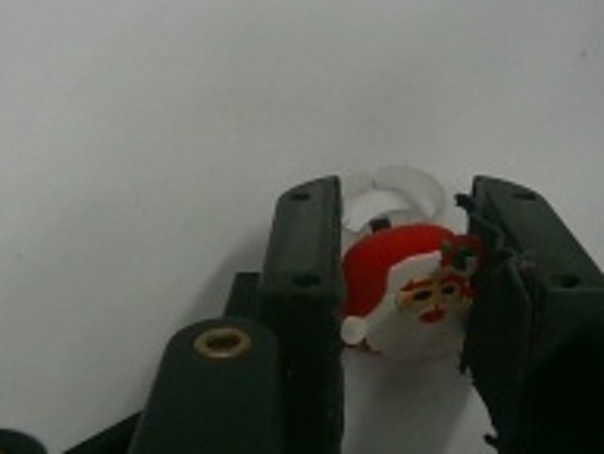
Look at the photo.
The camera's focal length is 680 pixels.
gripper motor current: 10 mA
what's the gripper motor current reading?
The gripper motor current reads 10 mA.
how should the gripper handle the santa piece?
Close slowly with light force so the painted face and the clear ring part behind it don't get scratched or cracked.
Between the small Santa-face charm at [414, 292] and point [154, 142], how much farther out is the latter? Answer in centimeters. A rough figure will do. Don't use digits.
Five centimetres
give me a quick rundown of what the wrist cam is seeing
Two dark gripper jaws are positioned on either side of a small Santa-face piece with a red hat and white beard. A clear, ring-shaped part sits just behind it. The background is a plain, light grey-white surface.
